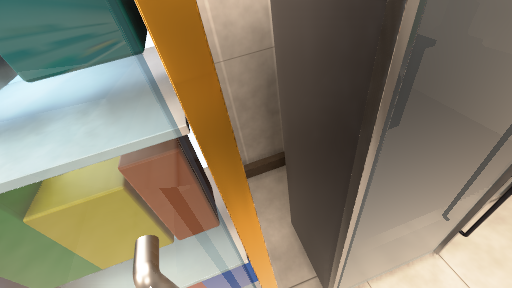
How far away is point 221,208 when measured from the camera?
831mm

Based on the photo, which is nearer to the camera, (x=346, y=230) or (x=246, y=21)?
(x=346, y=230)

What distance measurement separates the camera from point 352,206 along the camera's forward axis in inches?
28.28

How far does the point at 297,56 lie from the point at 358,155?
38.7cm

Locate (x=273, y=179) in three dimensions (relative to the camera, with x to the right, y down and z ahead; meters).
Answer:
(0.176, 0.357, 2.297)

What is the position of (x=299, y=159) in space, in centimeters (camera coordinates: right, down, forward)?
(21.3, 7.6, 111.9)

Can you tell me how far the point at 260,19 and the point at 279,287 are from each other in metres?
1.849

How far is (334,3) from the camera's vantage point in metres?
0.497

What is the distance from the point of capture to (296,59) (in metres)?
0.779

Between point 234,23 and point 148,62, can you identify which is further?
point 234,23

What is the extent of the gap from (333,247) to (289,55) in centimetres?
86.1

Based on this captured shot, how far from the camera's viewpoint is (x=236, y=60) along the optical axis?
165.8 cm

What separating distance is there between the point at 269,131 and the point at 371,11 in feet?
5.829

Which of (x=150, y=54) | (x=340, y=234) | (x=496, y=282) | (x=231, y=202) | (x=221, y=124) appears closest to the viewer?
(x=221, y=124)

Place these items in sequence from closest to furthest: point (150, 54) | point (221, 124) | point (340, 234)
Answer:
1. point (221, 124)
2. point (150, 54)
3. point (340, 234)

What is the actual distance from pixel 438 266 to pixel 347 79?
173.9 cm

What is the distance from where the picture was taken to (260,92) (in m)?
1.884

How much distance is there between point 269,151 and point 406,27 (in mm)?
2006

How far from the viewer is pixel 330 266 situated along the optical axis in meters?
1.202

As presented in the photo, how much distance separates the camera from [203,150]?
0.708 feet

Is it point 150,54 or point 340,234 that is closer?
point 150,54

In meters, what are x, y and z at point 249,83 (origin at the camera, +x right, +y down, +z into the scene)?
(-0.051, -0.478, 1.803)

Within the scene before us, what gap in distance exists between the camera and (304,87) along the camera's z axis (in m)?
0.789
